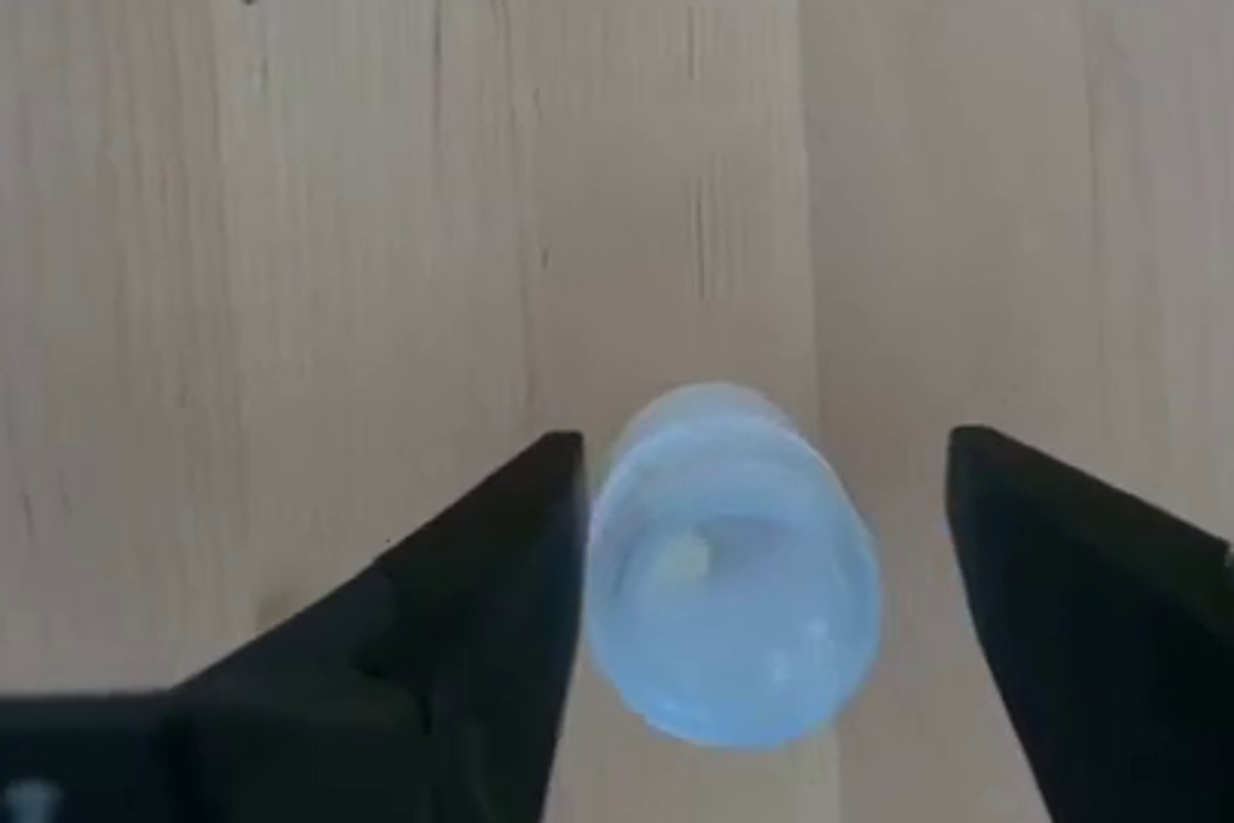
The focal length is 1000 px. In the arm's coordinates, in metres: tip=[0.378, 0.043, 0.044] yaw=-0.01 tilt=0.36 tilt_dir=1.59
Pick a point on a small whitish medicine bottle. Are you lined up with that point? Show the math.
Small whitish medicine bottle: at (732, 571)
Going straight down, the gripper lands at: (749, 431)
Gap right in the image ≈ -0.004 m
Gap up in the image ≈ -0.012 m
Image right, in the arm's axes = (cos(yaw), sin(yaw)) = (cos(-0.01), sin(-0.01)) = (1.000, -0.010)
Image up, in the arm's axes = (-sin(yaw), cos(yaw)) = (0.010, 1.000)
Move = gap right × image right + gap up × image up = -0.004 × (1.000, -0.010) + (-0.012) × (0.010, 1.000) = (-0.004, -0.012) m
New position = tip + move = (0.378, 0.043) + (-0.004, -0.012) = (0.374, 0.031) m
Length of the move = √((-0.004)² + (-0.012)²) = 0.013 m
Lined up (within 0.02 m)? 0.013 < 0.02, so yes
